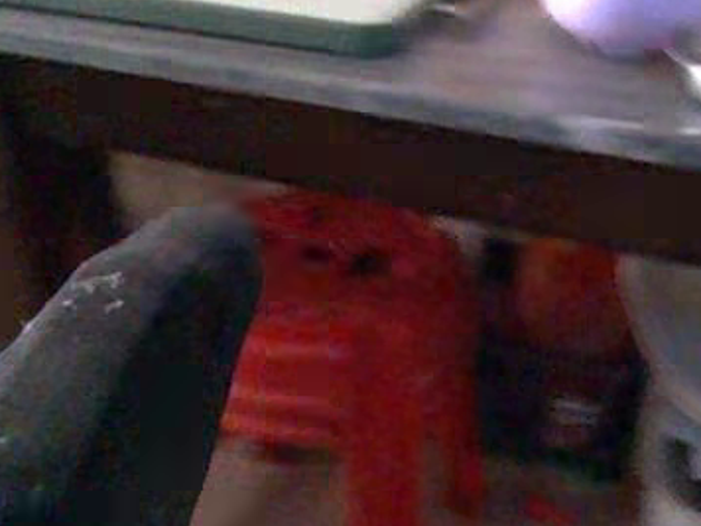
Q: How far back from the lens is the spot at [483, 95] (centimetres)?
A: 45.5 centimetres
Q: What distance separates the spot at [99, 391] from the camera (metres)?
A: 0.067 metres
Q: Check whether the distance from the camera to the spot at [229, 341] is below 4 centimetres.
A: no
